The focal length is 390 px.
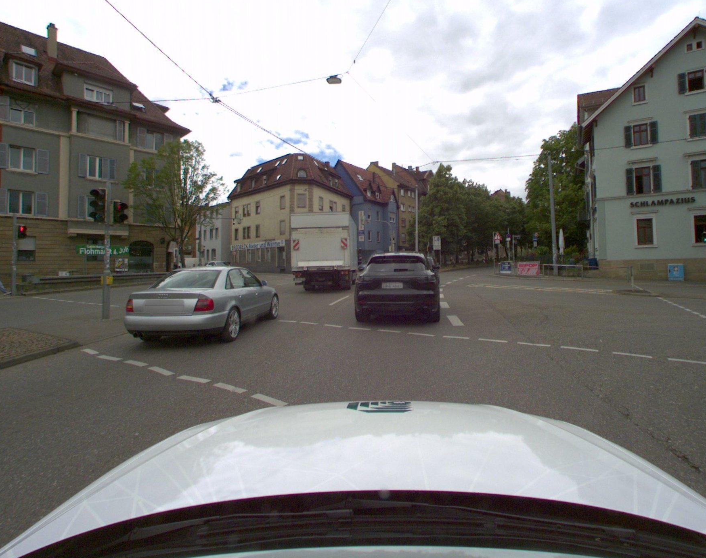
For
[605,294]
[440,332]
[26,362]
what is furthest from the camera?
[605,294]

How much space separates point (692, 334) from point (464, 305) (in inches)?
216

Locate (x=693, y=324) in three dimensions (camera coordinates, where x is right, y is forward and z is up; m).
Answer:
(7.39, 8.17, -0.98)

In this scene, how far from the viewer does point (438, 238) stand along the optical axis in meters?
45.1

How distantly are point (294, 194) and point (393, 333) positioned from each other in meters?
43.2

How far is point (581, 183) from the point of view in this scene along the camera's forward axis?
160 ft

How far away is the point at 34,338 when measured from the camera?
734 cm

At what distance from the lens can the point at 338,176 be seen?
5491 centimetres

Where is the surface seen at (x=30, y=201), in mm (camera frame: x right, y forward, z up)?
(-23779, 29979, 5749)

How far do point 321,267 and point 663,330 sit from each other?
11942 mm

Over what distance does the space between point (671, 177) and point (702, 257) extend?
546 centimetres

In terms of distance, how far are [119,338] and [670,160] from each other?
31.7m

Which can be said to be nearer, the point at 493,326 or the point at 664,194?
the point at 493,326

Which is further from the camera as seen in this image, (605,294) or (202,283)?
(605,294)

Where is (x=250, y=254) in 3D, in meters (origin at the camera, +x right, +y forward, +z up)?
(-14.85, 58.28, 3.69)

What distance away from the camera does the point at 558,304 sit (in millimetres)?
11779

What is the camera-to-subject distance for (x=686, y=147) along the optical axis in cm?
2388

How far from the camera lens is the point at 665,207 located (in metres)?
24.7

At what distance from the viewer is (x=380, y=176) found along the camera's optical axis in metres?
68.5

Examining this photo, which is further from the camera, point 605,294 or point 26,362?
point 605,294

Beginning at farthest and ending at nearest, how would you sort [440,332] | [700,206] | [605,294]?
[700,206] > [605,294] > [440,332]

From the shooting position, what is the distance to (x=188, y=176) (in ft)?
99.0

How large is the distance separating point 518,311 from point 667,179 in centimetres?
2313
